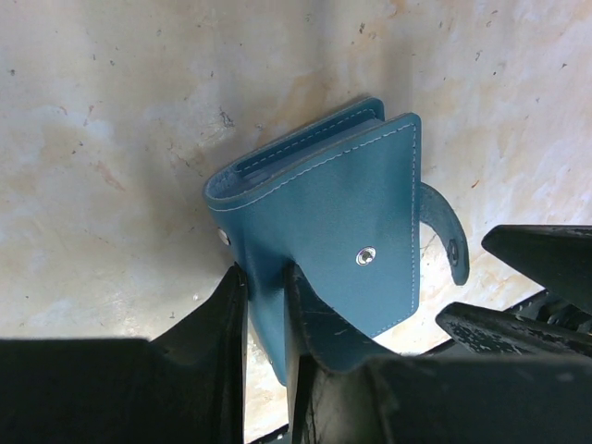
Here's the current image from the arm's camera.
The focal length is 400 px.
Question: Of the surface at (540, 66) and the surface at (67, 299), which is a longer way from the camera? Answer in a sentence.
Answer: I think the surface at (540, 66).

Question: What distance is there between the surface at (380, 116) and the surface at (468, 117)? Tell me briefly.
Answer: About 5.6 centimetres.

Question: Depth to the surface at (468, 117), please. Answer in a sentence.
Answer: It's roughly 18.0 centimetres from the lens.

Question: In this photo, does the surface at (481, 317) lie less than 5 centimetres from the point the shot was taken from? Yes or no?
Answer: No

